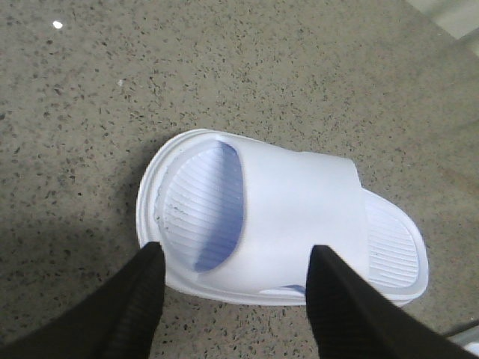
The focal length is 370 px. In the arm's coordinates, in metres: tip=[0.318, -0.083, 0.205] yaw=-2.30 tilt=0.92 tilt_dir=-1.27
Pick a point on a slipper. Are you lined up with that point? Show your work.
Slipper: pixel (236, 209)
Where the gripper would land if lowered straight down: (132, 285)
Error right in the picture ≈ 0.036 m
Error up in the picture ≈ 0.038 m
Picture right, in the arm's axes = (cos(yaw), sin(yaw)) = (cos(-2.30), sin(-2.30)) = (-0.666, -0.746)
Picture up, in the arm's axes = (-sin(yaw), cos(yaw)) = (0.746, -0.666)
Move = error right × picture right + error up × picture up = 0.036 × (-0.666, -0.746) + 0.038 × (0.746, -0.666) = (0.004, -0.052) m
Target = tip + move = (0.318, -0.083) + (0.004, -0.052) = (0.322, -0.135) m
Length of the move = √(0.004² + (-0.052)²) = 0.052 m
Lined up (within 0.02 m)? 0.052 ≥ 0.02, so no
